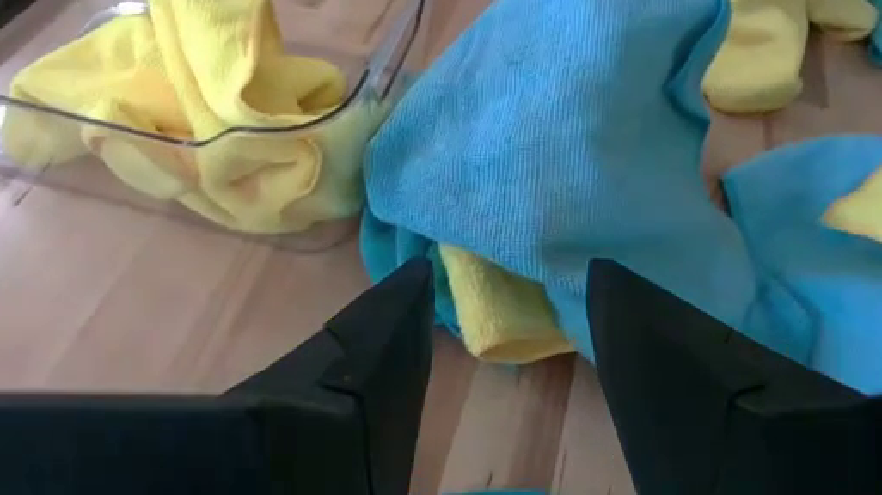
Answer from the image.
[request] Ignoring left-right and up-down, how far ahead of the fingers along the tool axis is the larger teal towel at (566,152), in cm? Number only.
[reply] 11.0
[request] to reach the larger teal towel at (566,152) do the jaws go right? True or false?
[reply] true
